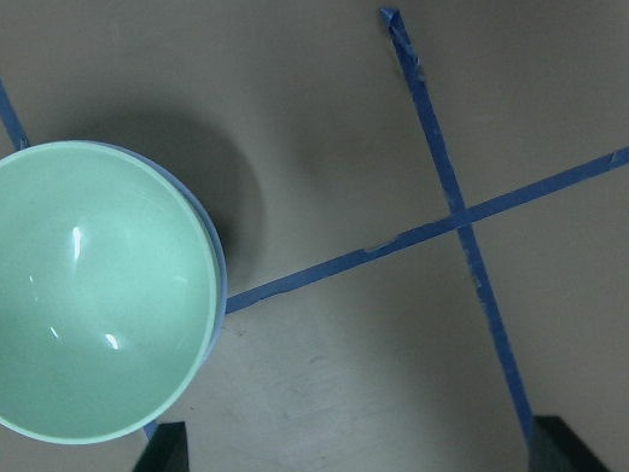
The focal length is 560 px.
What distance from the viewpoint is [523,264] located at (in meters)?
0.382

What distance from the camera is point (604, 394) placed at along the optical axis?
39.7 cm

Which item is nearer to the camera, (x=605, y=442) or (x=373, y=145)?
(x=373, y=145)

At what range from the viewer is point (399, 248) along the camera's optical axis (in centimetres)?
37.8

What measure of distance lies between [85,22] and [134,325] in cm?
19.5

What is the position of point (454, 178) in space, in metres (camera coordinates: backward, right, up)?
(-0.371, 0.093, 0.039)

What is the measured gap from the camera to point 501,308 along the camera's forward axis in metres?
0.386

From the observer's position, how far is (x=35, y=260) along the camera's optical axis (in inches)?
14.23

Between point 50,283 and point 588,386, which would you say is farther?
point 588,386

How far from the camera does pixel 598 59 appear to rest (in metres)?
0.361

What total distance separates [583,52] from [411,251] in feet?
0.559

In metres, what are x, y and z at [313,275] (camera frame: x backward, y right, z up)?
(-0.379, -0.001, -0.027)

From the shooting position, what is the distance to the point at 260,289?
380mm

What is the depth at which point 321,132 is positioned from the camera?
1.199ft

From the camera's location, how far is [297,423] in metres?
0.397

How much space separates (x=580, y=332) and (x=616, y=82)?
6.70 inches

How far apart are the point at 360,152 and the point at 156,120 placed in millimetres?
135

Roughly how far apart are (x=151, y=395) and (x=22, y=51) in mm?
232

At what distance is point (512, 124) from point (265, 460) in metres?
0.288

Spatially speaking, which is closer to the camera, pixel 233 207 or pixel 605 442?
pixel 233 207

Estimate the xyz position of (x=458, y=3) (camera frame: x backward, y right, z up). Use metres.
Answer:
(-0.354, 0.092, 0.149)
